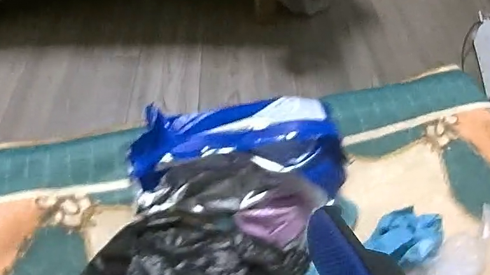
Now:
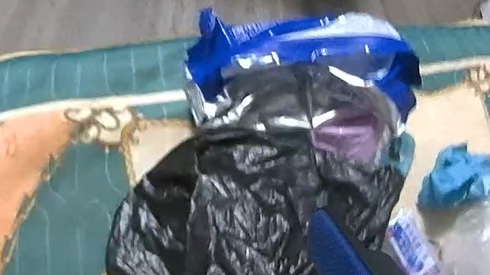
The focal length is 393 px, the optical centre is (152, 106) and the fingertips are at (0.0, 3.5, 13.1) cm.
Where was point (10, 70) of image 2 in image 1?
out of view
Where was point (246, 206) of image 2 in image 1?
out of view
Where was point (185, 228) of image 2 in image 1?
out of view
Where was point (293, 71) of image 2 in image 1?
[223, 160]
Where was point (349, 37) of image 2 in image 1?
[273, 126]
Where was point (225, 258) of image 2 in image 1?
out of view
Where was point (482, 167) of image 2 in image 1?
[426, 230]
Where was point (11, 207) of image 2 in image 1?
out of view
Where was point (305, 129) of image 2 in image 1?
[233, 211]
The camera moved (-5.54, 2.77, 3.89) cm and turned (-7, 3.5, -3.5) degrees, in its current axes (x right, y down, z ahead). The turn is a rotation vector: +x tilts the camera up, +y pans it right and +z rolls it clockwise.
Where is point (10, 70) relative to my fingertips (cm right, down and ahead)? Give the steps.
Match in image 1: out of view, so can't triangulate
Depth ~ 28.5 cm
Right of the camera ~ -10.8 cm
Down from the camera ~ -2.7 cm
From the fingertips = (right, down, depth) - fingertips = (-10.8, -2.7, 28.5) - (0.0, 3.5, 13.1) = (-10.8, -6.2, 15.4) cm
Between the fingers? no
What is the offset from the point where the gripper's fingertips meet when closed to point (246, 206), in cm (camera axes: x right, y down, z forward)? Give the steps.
Match in image 1: out of view, so can't triangulate
Depth ~ 18.7 cm
Right of the camera ~ 4.7 cm
Down from the camera ~ 5.0 cm
From the fingertips = (right, down, depth) - fingertips = (4.7, 5.0, 18.7) - (0.0, 3.5, 13.1) = (4.7, 1.5, 5.6) cm
Between the fingers? no
